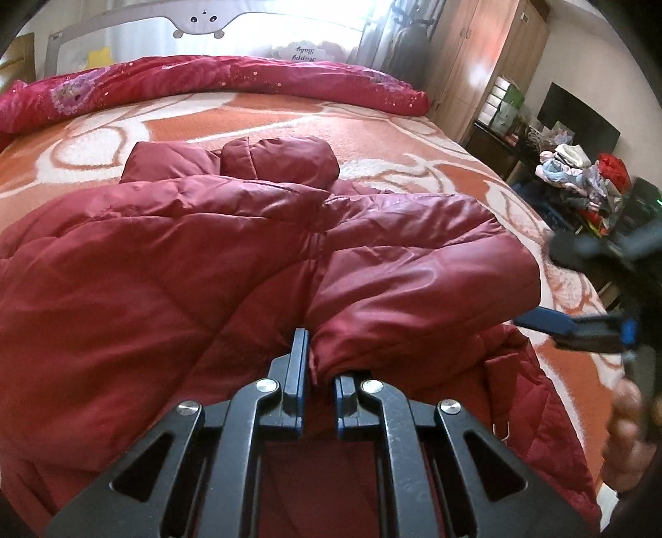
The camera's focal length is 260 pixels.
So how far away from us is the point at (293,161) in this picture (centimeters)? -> 25.1
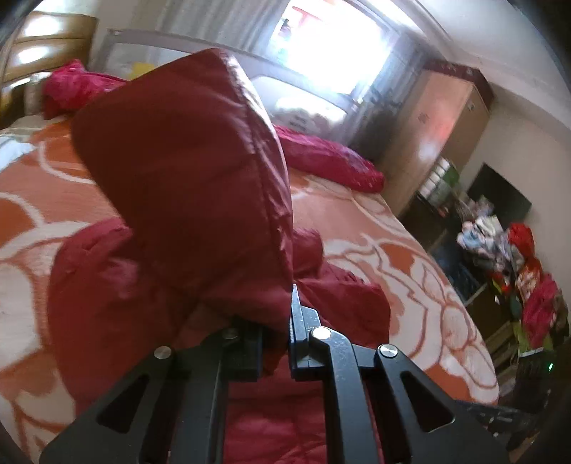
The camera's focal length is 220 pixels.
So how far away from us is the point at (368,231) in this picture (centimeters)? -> 72.8
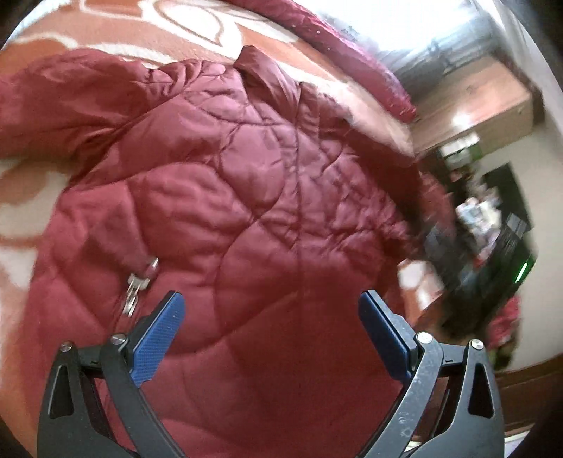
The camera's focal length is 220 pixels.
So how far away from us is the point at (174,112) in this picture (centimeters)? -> 17.2
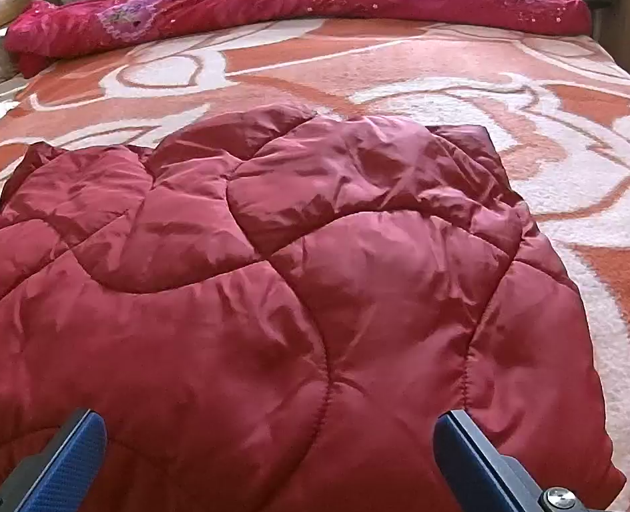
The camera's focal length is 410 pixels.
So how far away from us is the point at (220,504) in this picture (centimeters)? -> 13.5
